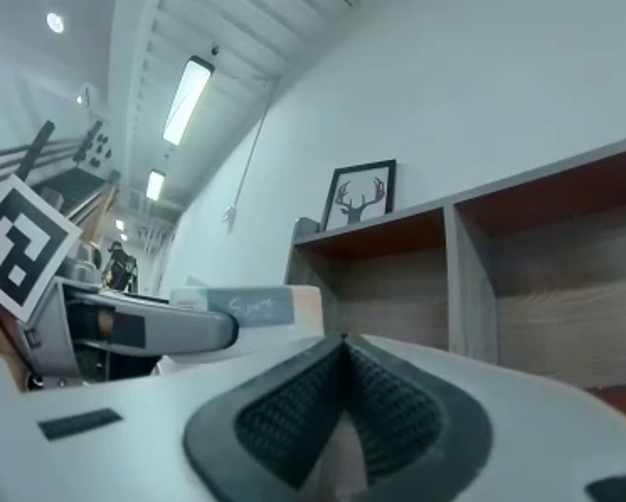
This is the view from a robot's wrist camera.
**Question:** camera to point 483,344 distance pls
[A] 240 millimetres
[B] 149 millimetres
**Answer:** [A] 240 millimetres

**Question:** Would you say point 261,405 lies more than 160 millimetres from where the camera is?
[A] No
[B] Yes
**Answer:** [A] No

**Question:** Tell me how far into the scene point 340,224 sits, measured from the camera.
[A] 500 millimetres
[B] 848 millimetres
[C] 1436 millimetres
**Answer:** [A] 500 millimetres

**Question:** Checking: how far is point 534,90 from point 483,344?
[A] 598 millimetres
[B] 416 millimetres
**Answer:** [B] 416 millimetres

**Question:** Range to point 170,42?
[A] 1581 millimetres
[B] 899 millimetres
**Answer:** [A] 1581 millimetres

